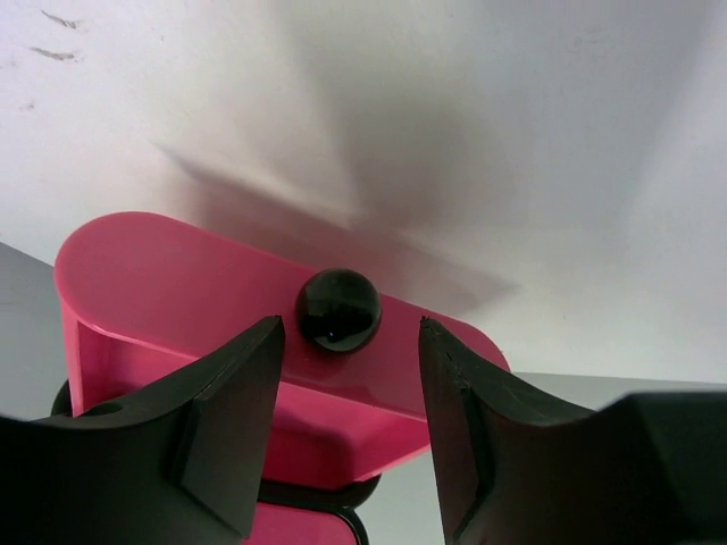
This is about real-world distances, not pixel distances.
- Distance, the spot at (180, 439) to the spot at (652, 67)?
- I get 5.1 inches.
- From the camera, how far is the spot at (244, 437)?
- Roughly 4.3 inches.
- Depth comparison between the spot at (180, 439) and the spot at (452, 78): which is farther?
- It's the spot at (452, 78).
- How far off is the spot at (708, 61) from whoever took this picture?
- About 4.0 inches.
- Need the farther of the spot at (528, 393) and the spot at (38, 30) from the camera.
- It's the spot at (38, 30).
- Would you say the spot at (652, 67) sits under 2.9 inches away from the camera? True or false?
- false
- Distance from the spot at (244, 437) to the spot at (528, 393)?
- Roughly 2.7 inches in a straight line.
